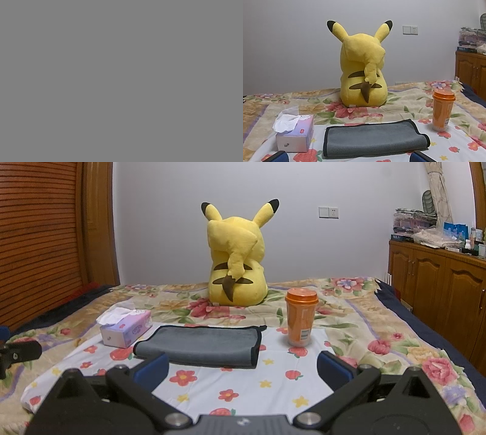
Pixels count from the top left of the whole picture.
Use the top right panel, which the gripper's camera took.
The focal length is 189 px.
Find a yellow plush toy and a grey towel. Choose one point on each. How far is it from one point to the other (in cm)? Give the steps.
Yellow plush toy: pixel (362, 68), depth ≈ 87.0 cm
Grey towel: pixel (374, 139), depth ≈ 55.2 cm
Difference in the image plane ≈ 28.0 cm
Depth difference = 87.0 - 55.2 = 31.8 cm
Straight-line distance = √(difference in the image plane² + depth difference²) = √(28.0² + 31.8²) = 42.4 cm
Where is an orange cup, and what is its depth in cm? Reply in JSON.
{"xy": [442, 110], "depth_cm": 57.8}
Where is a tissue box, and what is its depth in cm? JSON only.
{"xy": [296, 134], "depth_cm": 50.2}
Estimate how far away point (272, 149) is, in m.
0.52
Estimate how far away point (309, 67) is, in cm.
184.3
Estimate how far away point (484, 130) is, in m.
0.60
